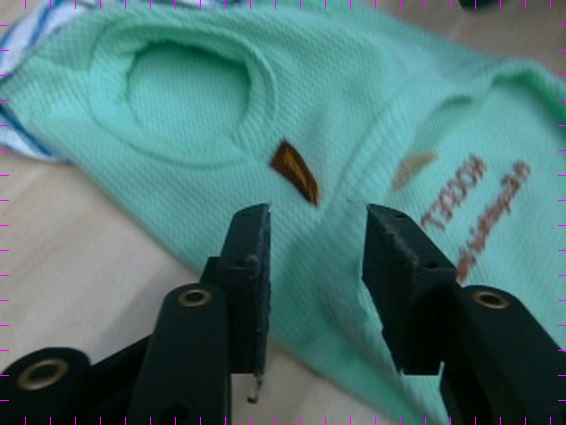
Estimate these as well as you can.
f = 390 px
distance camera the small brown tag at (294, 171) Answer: 0.139 m
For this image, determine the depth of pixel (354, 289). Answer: 0.118 m
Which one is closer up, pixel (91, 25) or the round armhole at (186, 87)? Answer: Pixel (91, 25)
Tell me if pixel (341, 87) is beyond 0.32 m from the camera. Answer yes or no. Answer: No
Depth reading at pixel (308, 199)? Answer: 0.135 m
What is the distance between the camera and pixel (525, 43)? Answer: 0.201 m
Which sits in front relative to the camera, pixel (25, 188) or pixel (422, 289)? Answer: Pixel (422, 289)
